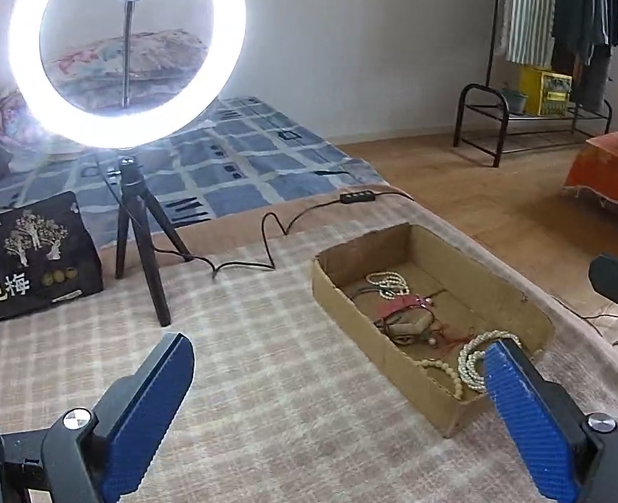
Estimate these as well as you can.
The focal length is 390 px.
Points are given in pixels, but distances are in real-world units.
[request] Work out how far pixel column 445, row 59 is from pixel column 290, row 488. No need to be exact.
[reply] 2282 millimetres
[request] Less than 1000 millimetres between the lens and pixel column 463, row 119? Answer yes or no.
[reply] no
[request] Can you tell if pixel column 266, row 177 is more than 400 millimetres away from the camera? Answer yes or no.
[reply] yes
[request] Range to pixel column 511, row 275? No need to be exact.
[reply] 513 millimetres
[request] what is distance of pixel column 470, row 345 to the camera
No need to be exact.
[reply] 405 millimetres
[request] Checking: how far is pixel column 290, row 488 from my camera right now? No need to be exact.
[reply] 292 millimetres
